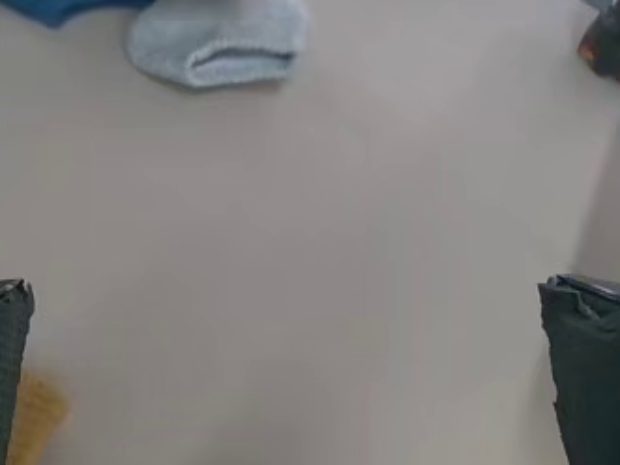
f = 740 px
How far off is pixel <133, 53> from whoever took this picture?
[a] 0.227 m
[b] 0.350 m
b
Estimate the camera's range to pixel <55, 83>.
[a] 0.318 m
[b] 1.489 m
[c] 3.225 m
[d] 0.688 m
a
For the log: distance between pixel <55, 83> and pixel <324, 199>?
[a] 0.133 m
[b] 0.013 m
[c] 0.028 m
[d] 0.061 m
a
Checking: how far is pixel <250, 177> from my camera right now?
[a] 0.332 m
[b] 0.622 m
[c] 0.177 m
a
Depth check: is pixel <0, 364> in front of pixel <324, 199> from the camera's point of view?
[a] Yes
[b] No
a
